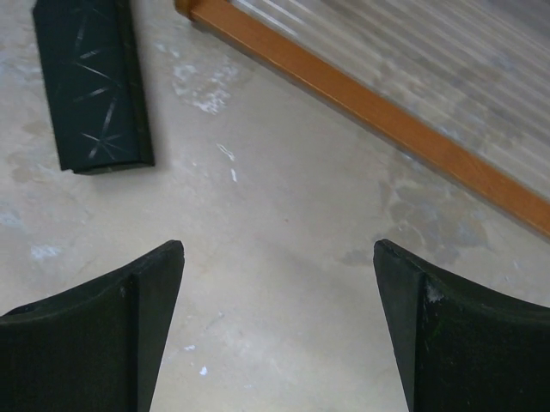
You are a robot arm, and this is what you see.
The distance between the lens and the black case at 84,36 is twenty-two centimetres.
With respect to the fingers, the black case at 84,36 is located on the left.
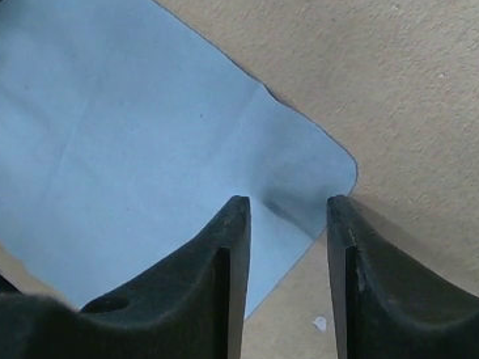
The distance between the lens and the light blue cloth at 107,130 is seventeen centimetres.
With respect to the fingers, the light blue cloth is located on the left.
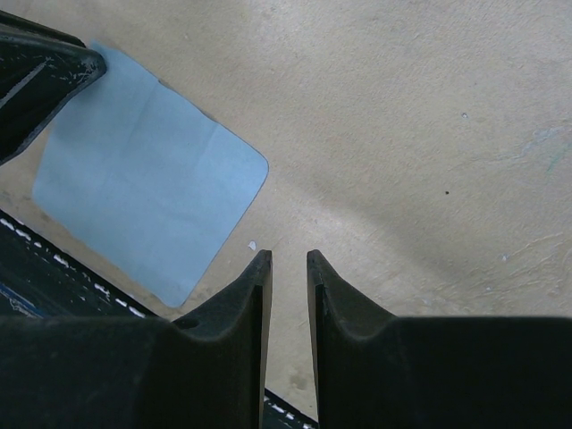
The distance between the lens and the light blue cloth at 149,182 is twenty-three centimetres.
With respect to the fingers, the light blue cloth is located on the left.
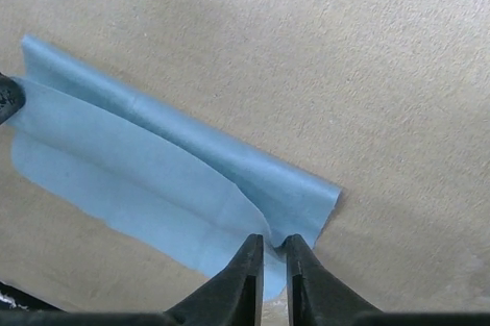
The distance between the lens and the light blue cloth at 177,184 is seventeen centimetres.
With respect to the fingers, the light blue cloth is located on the left.
